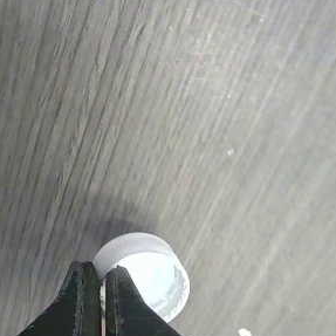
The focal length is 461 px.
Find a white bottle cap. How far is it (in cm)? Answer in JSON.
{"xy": [144, 270], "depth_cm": 14.5}
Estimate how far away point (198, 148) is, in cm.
15.3
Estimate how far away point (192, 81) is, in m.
0.142
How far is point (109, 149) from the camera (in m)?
0.151
